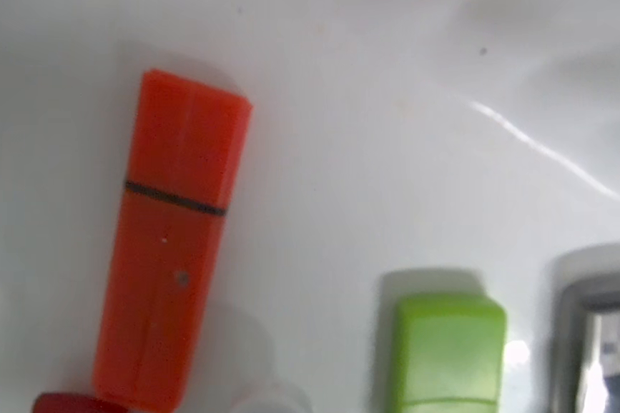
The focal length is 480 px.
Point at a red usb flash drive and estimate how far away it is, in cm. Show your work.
Pixel: (192, 117)
Edge pixels: (125, 406), (199, 83)
Apparent size = √((199 - 125)² + (406 - 83)²) = 331 px
Real size ≈ 5.5 cm
Depth = focal length × real size / apparent size = 480 × 5.5 / 331 = 8.0 cm
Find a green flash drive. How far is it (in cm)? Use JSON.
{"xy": [450, 329], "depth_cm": 8.5}
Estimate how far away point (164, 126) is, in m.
0.07
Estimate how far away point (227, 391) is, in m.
0.10
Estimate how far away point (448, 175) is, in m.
0.08
